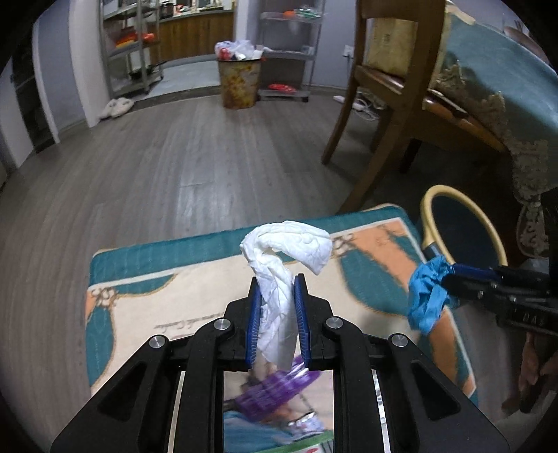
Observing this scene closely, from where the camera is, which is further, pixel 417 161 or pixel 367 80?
pixel 417 161

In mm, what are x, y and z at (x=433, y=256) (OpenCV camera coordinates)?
(232, 41, 262)

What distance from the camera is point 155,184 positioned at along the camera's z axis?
645 mm

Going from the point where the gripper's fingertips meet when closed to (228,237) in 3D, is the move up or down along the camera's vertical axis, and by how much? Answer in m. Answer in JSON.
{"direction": "up", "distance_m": 0.025}

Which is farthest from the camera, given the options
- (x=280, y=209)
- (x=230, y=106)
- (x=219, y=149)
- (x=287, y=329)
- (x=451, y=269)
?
(x=230, y=106)

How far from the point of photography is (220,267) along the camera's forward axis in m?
0.25

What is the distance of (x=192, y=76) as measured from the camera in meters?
1.55

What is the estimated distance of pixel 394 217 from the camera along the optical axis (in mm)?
319

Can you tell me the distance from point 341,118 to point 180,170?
1.941 feet

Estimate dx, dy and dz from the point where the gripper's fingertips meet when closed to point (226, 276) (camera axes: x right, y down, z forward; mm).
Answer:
(-61, 20, 112)

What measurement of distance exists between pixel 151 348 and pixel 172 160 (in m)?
0.82

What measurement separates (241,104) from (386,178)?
2.728 feet

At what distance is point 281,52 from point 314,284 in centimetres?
122.1

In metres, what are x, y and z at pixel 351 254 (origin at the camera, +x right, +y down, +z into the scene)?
(0.096, 0.032, 0.277)

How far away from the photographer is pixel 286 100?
1.16 meters

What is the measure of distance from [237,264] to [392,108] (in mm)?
406

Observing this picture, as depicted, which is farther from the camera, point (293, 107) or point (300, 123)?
point (293, 107)

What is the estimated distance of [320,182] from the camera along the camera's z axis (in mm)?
714

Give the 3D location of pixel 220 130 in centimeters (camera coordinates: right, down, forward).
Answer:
(-26.6, -45.1, 87.5)

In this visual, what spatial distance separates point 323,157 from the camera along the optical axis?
2.499 ft

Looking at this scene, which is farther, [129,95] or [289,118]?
[129,95]

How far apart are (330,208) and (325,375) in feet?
1.70

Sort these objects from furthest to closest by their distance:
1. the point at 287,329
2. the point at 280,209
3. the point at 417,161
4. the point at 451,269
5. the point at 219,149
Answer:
the point at 417,161
the point at 219,149
the point at 280,209
the point at 451,269
the point at 287,329

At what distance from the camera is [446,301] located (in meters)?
0.13

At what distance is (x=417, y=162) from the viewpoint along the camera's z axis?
90.6 centimetres

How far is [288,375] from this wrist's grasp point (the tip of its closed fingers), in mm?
103

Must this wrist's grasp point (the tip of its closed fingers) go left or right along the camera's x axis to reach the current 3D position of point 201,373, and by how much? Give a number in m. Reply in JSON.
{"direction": "left", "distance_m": 0.023}
